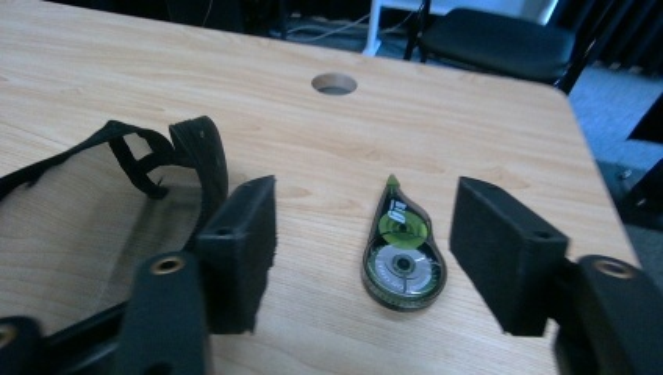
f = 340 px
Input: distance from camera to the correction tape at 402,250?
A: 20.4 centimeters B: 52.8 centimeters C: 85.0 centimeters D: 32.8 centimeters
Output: A: 20.4 centimeters
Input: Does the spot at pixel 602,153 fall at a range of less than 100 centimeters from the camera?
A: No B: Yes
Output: A: No
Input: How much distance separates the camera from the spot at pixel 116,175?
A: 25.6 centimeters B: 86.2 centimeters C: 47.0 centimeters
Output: A: 25.6 centimeters
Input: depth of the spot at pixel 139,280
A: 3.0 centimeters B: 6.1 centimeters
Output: B: 6.1 centimeters
